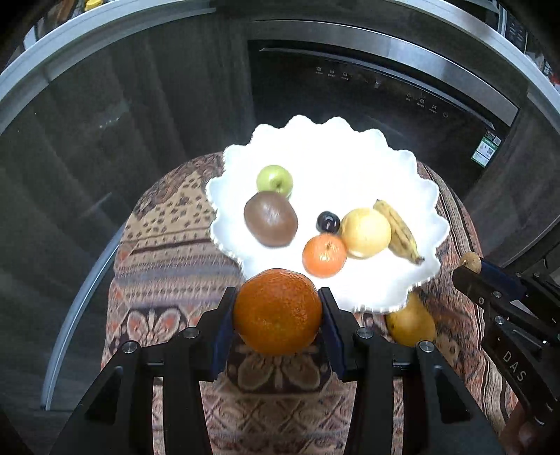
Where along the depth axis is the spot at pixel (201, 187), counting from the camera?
Somewhere near 12.3 inches.

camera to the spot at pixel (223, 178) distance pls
9.4 inches or so.

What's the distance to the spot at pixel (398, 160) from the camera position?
Roughly 10.2 inches from the viewpoint.

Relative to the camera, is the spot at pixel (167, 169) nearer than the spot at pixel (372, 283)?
no

